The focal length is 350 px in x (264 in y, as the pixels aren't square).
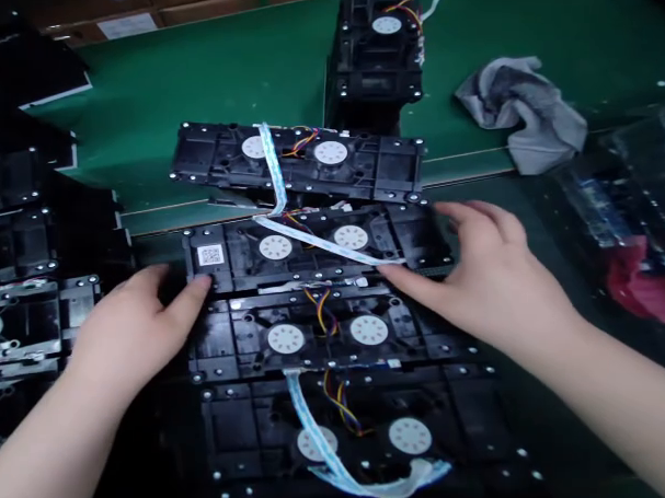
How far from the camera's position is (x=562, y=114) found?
448 mm

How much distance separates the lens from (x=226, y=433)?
0.272 metres

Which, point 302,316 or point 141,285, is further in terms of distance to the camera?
point 302,316

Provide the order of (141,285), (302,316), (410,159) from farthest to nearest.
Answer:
(410,159), (302,316), (141,285)

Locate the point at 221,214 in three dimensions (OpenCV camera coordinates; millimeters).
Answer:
(-144, -58, 431)

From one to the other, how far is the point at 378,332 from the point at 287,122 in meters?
0.355

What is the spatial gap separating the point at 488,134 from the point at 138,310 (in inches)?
19.10

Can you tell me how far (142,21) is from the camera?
0.496 metres

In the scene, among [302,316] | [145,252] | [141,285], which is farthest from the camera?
[145,252]

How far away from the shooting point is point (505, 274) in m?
0.241

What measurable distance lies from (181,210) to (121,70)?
12.60 inches

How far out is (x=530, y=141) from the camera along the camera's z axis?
1.498 feet

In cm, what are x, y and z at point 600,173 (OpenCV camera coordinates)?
(27.6, -11.1, 43.1)

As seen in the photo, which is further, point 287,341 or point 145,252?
point 145,252

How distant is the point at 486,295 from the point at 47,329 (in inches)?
12.70

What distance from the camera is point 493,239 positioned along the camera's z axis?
0.831ft

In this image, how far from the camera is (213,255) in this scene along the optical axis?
0.912 ft

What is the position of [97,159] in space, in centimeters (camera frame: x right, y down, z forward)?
(-32.5, -16.2, 40.9)

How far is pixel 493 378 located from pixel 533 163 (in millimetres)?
325

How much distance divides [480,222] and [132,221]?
0.393 meters

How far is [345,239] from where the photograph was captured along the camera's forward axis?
0.262 metres

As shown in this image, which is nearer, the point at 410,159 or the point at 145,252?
the point at 410,159

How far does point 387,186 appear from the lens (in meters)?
0.286
